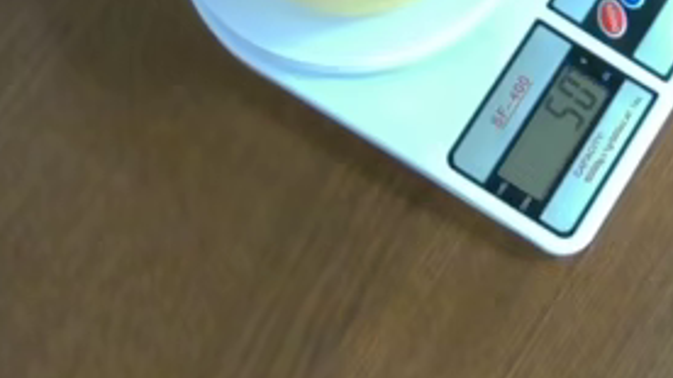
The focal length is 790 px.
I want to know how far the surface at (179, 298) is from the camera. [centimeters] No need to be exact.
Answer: 33 centimeters.
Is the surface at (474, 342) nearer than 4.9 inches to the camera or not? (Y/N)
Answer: N.
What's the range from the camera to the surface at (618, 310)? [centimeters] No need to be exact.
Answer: 29 centimeters.
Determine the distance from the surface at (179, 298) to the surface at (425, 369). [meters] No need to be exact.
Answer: 0.10 meters.
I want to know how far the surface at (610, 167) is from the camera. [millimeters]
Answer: 287 millimeters.
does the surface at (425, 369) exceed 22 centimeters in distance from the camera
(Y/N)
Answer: Y.
